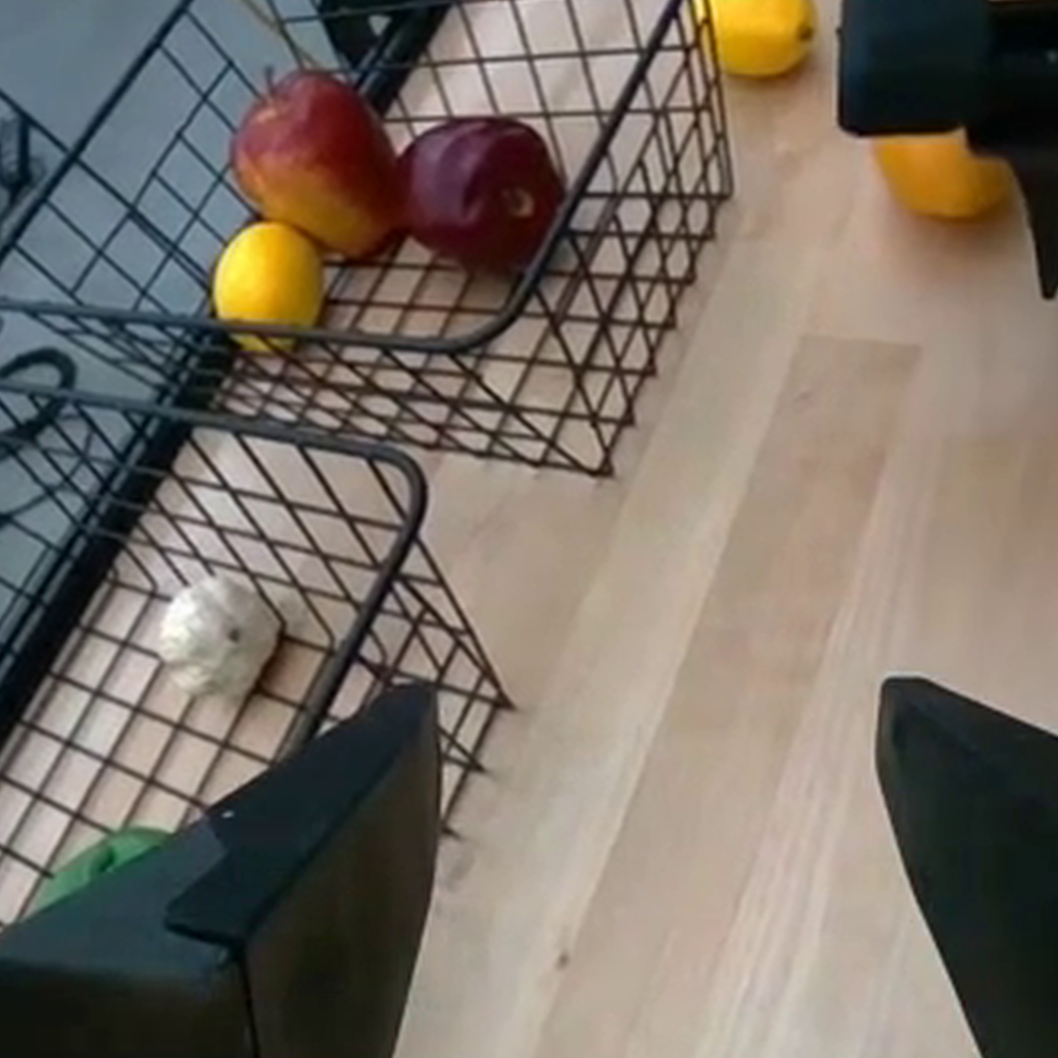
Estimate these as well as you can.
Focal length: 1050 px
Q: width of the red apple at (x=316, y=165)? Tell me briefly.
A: Approximately 8.7 centimeters.
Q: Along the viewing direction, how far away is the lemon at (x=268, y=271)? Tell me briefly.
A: That's 50.4 centimeters.
